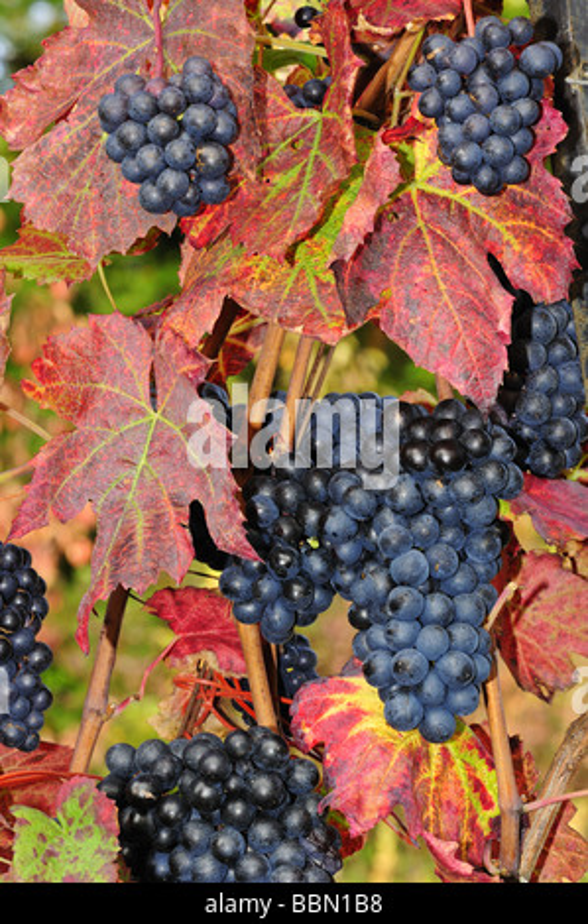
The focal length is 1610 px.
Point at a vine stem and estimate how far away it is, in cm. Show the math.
Position in the image: (252, 630)
Edges: (260, 724), (272, 323)
Span in pixels = √((272 - 260)² + (724 - 323)²) = 401 px
Physical span ≈ 17.6 cm
Distance = focal length · physical span / span in pixels = 1610 · 17.6 / 401 = 70.7 cm
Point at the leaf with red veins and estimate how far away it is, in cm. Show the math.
Position in the image: (126, 457)
Edges: (91, 319), (158, 575)
Span in pixels = √((158 - 91)² + (575 - 319)²) = 265 px
Physical span ≈ 10.9 cm
Distance = focal length · physical span / span in pixels = 1610 · 10.9 / 265 = 66.2 cm
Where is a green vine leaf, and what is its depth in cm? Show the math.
Position in the image: (67, 838)
Edges: (6, 877), (115, 808)
Span in pixels = √((115 - 6)² + (877 - 808)²) = 129 px
Physical span ≈ 5.1 cm
Distance = focal length · physical span / span in pixels = 1610 · 5.1 / 129 = 63.7 cm
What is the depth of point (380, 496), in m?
0.658
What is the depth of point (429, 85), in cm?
63.4
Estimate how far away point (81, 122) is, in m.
0.660
